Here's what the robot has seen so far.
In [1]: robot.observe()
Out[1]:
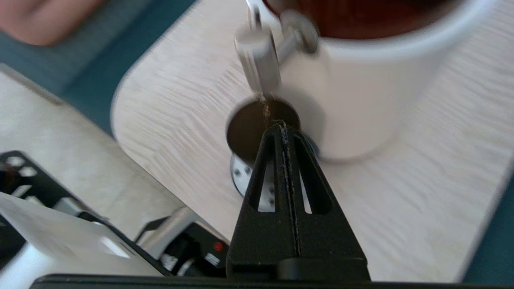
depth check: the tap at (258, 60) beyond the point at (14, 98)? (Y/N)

N

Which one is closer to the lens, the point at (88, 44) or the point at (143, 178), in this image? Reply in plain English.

The point at (88, 44) is nearer the lens.

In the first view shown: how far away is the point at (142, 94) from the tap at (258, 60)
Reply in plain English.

My estimate is 42.5 centimetres.

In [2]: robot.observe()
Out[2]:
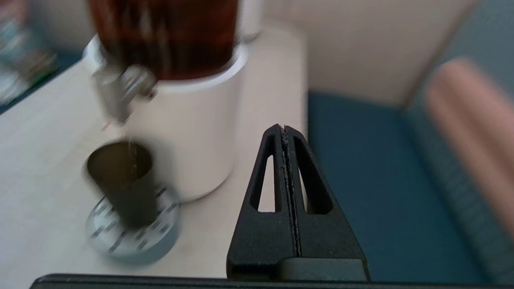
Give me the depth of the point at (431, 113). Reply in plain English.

112.3 centimetres from the camera.

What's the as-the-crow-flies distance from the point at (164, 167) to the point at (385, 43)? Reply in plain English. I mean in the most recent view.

It comes to 122.0 centimetres.

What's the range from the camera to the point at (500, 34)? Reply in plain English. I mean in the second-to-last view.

42.7 centimetres, roughly.

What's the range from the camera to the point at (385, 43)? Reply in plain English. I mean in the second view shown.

Close to 120.5 centimetres.

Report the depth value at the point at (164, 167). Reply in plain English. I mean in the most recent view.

Depth: 38.4 centimetres.

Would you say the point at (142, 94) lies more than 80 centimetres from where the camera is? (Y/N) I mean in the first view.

N

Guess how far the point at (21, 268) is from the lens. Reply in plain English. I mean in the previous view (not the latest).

The point at (21, 268) sits about 22.4 centimetres away.

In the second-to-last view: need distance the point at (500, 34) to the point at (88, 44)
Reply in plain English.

My estimate is 128.1 centimetres.

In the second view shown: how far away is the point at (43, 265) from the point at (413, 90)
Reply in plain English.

Straight line: 158.1 centimetres.

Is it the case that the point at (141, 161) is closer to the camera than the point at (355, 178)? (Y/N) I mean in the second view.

Y

